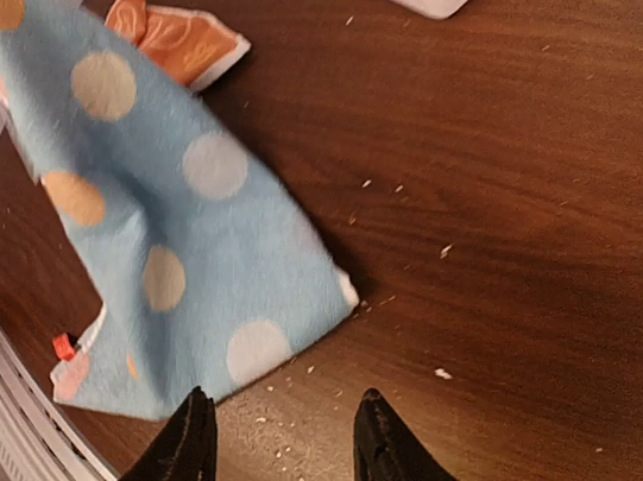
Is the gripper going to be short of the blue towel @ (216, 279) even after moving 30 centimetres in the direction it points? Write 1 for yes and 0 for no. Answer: 0
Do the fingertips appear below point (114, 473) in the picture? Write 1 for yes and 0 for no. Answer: 0
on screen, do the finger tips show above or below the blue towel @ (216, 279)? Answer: below
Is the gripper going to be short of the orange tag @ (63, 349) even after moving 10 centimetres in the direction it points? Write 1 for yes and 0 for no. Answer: 1
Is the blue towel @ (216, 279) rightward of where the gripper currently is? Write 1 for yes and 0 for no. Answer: 0
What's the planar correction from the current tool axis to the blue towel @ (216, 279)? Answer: left: 4.1 centimetres / down: 6.8 centimetres
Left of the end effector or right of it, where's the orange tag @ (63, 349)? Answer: left
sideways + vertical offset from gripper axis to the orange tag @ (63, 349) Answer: left: 19.1 centimetres / down: 16.2 centimetres
